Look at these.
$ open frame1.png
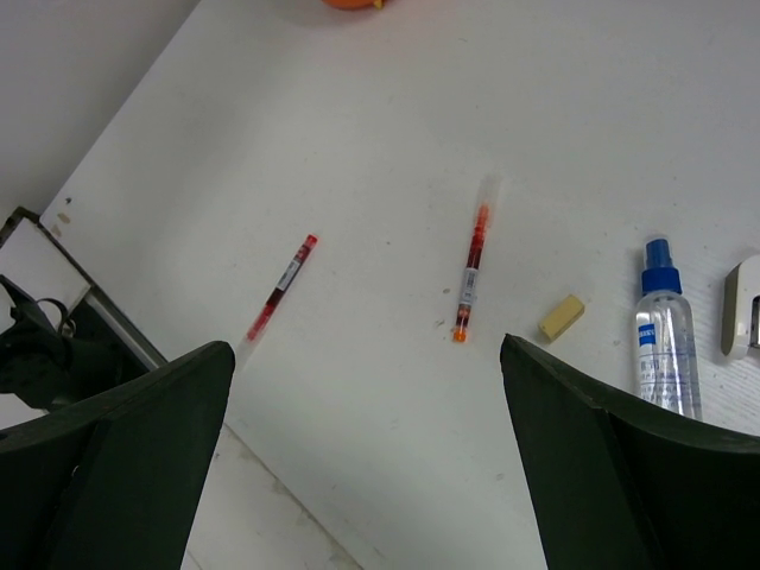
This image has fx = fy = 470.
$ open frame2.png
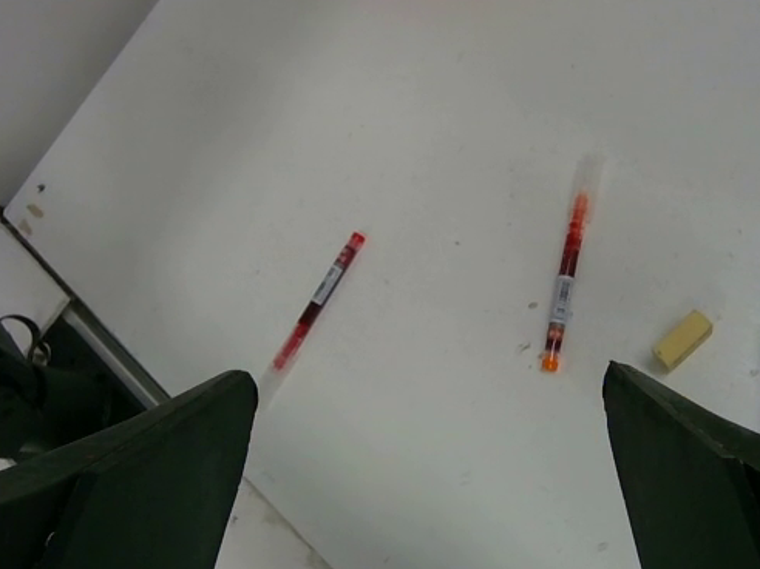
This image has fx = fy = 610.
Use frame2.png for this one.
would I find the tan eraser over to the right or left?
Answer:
Right
